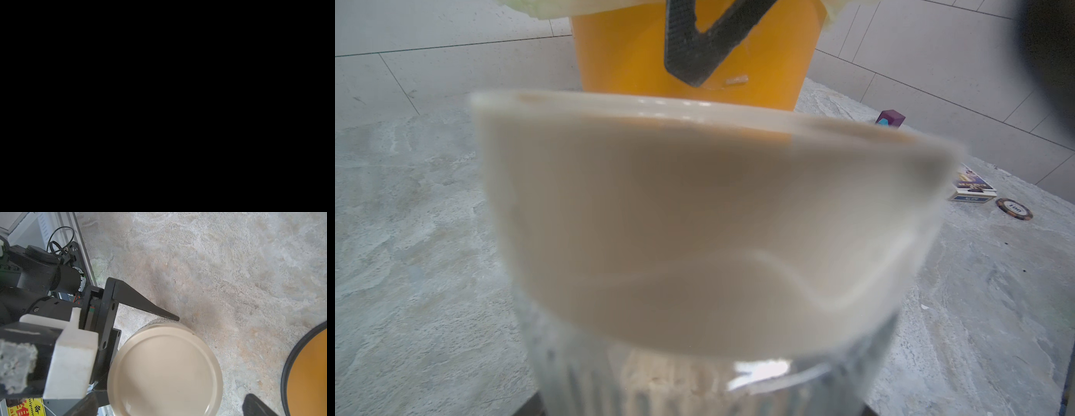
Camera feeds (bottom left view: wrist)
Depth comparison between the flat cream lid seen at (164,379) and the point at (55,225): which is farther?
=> The point at (55,225) is further.
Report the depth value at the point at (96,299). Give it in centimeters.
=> Approximately 16.8 centimeters.
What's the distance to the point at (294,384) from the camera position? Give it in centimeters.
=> About 21.8 centimeters.
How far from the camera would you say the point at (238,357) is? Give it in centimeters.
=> 25.9 centimeters, roughly.
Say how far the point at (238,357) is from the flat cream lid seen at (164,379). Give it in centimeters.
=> I get 20.3 centimeters.
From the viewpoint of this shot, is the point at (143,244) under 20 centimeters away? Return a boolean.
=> False
